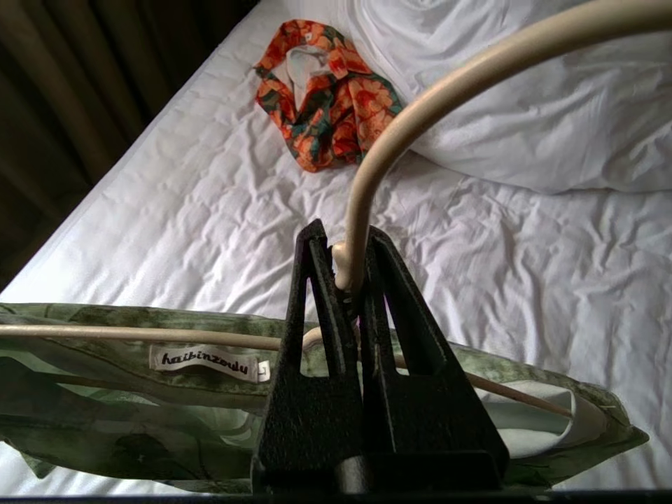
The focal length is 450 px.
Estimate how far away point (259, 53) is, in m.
1.109
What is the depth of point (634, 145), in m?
0.767
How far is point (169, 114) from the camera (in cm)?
104.0
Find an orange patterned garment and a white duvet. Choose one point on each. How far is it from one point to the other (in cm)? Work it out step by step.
Orange patterned garment: pixel (332, 124), depth ≈ 87.1 cm
White duvet: pixel (575, 281), depth ≈ 76.7 cm
Difference across the image ≈ 50.7 cm
Depth difference = 87.1 - 76.7 = 10.4 cm
Total distance = √(difference across the image² + depth difference²) = √(50.7² + 10.4²) = 51.8 cm
